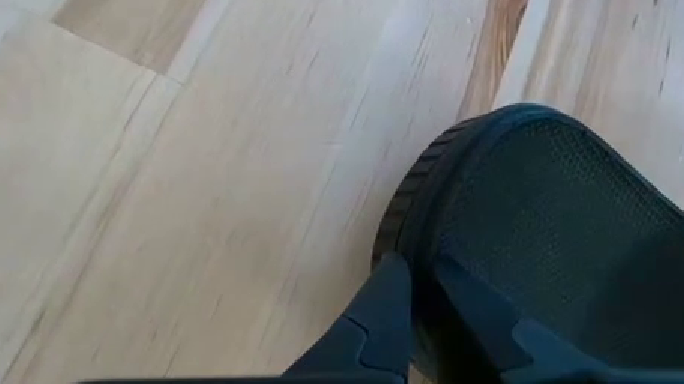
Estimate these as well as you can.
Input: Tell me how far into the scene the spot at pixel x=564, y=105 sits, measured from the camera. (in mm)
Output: That's 164 millimeters.
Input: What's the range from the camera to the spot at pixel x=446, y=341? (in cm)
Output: 8.0 centimeters, roughly.
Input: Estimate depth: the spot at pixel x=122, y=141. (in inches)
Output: The camera is 5.1 inches from the spot at pixel x=122, y=141.
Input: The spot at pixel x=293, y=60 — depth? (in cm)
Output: About 14.4 centimeters.
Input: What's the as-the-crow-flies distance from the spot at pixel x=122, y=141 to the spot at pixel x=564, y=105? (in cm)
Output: Roughly 13.9 centimeters in a straight line.
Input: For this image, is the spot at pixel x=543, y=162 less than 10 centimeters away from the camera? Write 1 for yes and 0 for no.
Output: 0
